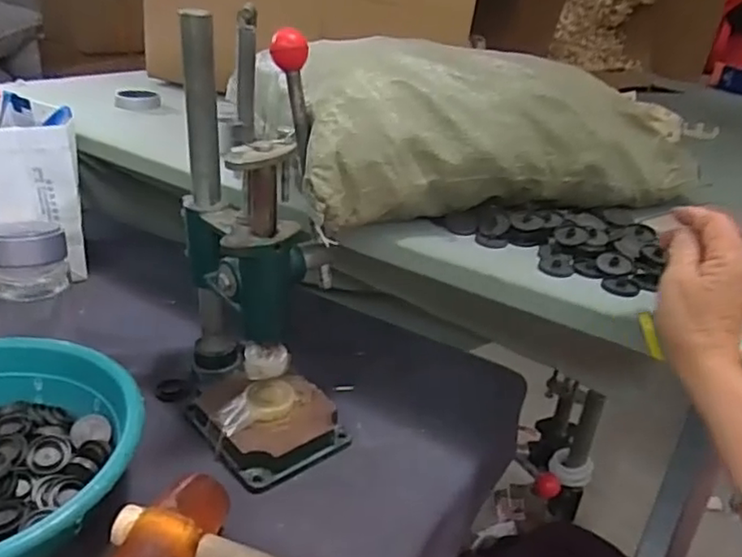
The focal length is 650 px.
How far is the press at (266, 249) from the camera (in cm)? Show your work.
Edge pixels: (191, 9), (279, 484)
Real span: about 45.5 cm
Span in the image = sqrt((279 - 191)^2 + (484 - 9)^2) = 483 px
Distance from the camera = focal length * real span / span in the image = 650 * 45.5 / 483 = 61.2 cm
